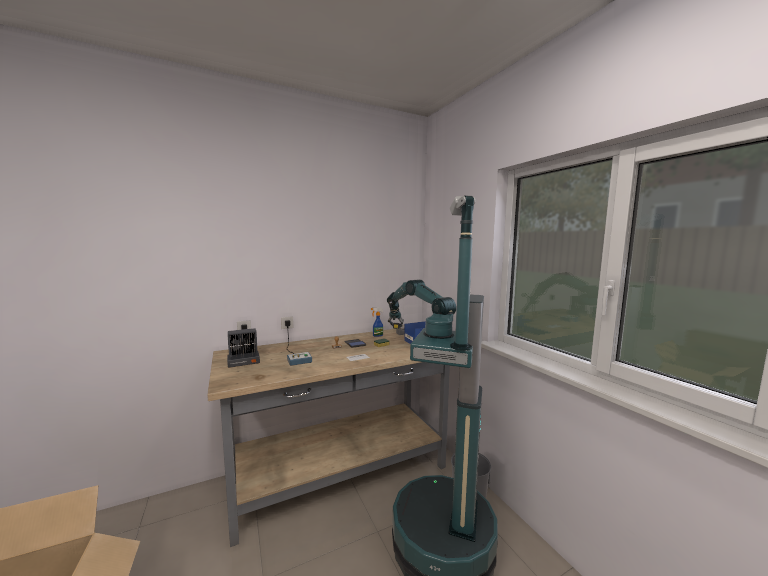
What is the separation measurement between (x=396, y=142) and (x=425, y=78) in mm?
546

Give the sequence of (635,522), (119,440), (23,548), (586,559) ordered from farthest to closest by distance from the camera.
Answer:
(119,440)
(586,559)
(635,522)
(23,548)

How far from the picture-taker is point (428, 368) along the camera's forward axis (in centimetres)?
209.1

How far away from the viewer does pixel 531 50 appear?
1632mm

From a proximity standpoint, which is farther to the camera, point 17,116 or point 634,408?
point 17,116

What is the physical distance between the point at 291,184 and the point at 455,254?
4.065ft

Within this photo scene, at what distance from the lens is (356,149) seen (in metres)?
2.290

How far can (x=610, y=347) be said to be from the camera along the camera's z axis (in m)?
1.435

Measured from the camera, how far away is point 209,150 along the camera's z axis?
6.224ft

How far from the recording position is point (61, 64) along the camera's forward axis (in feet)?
5.173

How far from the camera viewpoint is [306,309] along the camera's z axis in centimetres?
228.4

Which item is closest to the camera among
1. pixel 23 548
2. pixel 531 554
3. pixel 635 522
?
pixel 23 548

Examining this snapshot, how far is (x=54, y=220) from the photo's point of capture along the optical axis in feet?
5.383

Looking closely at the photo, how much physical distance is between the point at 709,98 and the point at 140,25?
2342mm

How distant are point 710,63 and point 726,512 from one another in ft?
4.963

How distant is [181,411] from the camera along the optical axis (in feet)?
6.617

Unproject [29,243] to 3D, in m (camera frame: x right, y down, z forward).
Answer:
(-1.811, -0.227, 1.611)

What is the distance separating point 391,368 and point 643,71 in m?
1.804

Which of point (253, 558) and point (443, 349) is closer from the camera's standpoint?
point (443, 349)

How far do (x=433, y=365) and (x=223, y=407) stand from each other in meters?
1.252

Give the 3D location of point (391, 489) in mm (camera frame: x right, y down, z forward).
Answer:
(49, 1327, 2078)

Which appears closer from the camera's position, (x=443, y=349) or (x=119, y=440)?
(x=443, y=349)

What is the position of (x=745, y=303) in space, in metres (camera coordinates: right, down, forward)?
(2.533, 0.109, 2.211)
